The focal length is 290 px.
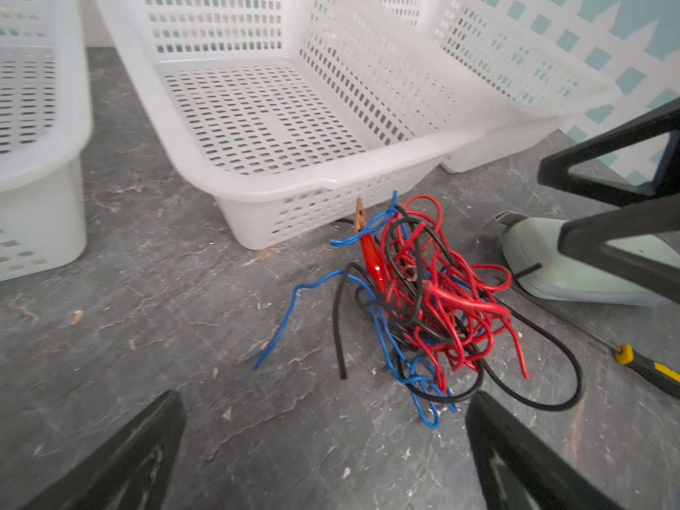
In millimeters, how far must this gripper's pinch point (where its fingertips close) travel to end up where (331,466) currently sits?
99

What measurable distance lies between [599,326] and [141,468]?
14.44 inches

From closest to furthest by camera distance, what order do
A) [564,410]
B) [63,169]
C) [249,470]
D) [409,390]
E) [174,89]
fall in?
[63,169] < [249,470] < [409,390] < [564,410] < [174,89]

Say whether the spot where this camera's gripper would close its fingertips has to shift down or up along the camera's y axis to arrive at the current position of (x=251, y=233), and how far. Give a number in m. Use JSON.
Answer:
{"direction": "up", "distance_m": 0.062}

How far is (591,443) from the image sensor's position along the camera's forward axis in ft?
0.722

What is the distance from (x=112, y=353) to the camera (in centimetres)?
16.6

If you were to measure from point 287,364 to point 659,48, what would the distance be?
67.6cm

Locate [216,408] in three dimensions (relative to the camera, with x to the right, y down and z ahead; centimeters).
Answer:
(-7.3, 8.4, 16.7)

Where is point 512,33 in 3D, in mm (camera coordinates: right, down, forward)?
(260, -315, 438)

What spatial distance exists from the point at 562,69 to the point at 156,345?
56.6cm

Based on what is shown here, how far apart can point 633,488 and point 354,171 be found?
276mm

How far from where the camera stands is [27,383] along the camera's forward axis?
0.487 ft

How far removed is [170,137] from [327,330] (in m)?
0.150

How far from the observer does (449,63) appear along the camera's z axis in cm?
26.3

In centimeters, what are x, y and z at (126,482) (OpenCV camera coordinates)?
(-4.9, 4.9, 6.5)

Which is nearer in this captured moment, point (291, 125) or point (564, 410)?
point (564, 410)

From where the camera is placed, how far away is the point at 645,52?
0.458m

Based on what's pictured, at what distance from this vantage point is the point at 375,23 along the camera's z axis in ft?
1.002

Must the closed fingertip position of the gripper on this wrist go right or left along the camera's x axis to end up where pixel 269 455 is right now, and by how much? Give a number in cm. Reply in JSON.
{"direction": "left", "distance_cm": 3.4}

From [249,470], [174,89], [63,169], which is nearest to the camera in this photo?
[63,169]

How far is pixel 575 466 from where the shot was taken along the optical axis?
208 mm

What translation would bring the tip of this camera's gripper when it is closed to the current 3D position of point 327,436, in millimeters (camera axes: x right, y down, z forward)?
(-2, 55, 80)

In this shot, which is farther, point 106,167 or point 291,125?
point 291,125

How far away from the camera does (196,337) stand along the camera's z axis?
0.184 m

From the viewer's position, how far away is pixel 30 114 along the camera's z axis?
0.761 feet

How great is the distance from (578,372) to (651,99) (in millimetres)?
483

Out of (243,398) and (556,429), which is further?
(556,429)
